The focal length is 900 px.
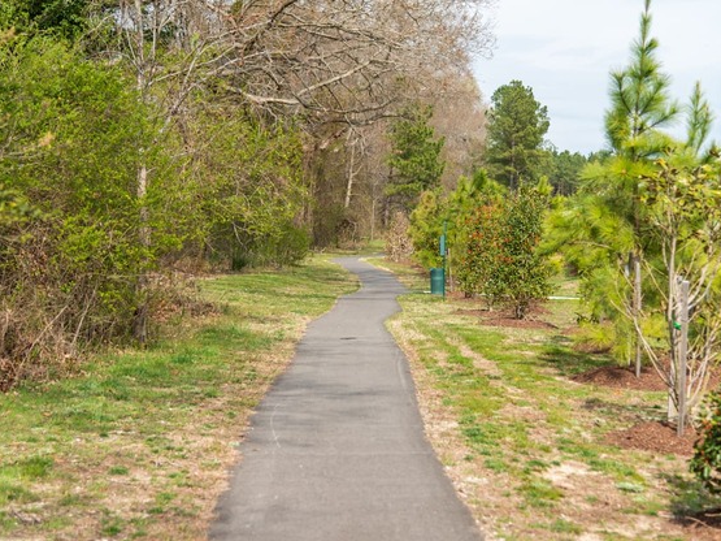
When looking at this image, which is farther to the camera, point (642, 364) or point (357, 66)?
point (357, 66)

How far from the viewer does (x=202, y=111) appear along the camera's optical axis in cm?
1906

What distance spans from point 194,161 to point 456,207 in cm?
1878

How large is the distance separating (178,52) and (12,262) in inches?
258

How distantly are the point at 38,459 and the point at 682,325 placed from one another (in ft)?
22.6

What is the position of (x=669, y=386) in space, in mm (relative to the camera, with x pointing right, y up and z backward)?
(3693, -1389, -10654)

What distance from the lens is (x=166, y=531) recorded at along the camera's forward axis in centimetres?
674

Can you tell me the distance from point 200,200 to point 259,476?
10.00 metres

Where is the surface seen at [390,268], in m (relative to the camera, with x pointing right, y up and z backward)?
(1.77, 0.12, -53.20)

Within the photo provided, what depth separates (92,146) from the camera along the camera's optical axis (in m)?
13.3

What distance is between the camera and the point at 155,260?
15.7 meters

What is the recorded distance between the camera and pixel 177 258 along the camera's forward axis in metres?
21.1

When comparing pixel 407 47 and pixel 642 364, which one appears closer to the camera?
pixel 642 364

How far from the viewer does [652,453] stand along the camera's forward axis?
9.76 m

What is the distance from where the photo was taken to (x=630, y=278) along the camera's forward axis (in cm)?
1416

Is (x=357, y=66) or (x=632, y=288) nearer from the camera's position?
(x=632, y=288)

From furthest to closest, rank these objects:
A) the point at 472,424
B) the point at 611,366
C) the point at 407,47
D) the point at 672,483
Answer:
the point at 407,47 → the point at 611,366 → the point at 472,424 → the point at 672,483

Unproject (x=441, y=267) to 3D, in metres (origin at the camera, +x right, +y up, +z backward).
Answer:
(3.31, 0.13, -36.85)

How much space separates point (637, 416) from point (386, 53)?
13038mm

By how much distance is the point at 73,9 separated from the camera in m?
19.5

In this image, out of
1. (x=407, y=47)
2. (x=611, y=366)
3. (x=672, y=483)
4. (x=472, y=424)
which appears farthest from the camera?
(x=407, y=47)

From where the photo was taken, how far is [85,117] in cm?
1344

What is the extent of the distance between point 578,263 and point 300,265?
107 ft
